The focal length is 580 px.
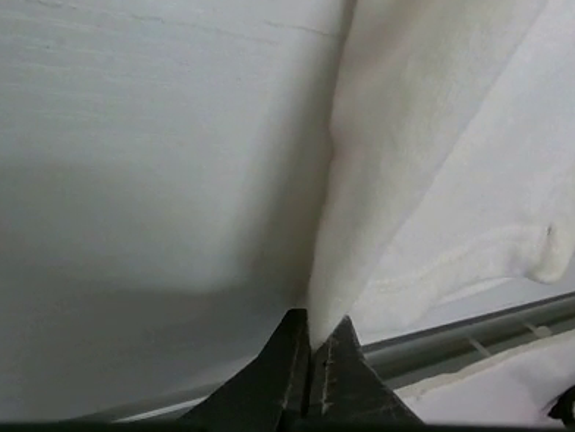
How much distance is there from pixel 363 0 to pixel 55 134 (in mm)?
54

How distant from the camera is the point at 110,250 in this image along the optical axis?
0.344 ft

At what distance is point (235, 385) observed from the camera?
0.093m

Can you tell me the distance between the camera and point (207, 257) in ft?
0.393

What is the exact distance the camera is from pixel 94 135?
0.090 metres

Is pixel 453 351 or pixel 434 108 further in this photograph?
pixel 453 351

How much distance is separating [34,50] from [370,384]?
2.67 inches

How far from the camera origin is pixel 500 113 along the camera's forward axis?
0.147 metres

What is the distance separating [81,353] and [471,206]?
0.112m

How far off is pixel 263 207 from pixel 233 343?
4.2cm

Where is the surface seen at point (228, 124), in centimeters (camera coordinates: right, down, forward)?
(-1.0, -1.6, 10.1)

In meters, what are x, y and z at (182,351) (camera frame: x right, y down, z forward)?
(-0.024, 0.032, 0.135)

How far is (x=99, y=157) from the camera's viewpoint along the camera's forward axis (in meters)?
0.092

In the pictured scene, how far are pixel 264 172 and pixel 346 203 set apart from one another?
0.020m

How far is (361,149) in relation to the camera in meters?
0.116

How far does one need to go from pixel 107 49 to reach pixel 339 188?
5.6 cm

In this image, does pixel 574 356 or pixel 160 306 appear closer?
pixel 160 306

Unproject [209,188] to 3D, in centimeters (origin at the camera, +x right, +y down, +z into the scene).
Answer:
(-1.4, -0.5, 10.8)

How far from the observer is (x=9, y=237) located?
9.2 cm

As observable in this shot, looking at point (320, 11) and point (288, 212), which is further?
point (288, 212)

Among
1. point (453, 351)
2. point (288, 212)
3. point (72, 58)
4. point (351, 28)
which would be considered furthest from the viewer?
point (453, 351)

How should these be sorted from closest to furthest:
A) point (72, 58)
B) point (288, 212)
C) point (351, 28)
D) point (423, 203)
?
1. point (72, 58)
2. point (351, 28)
3. point (288, 212)
4. point (423, 203)

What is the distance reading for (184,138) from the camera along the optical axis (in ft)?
0.324
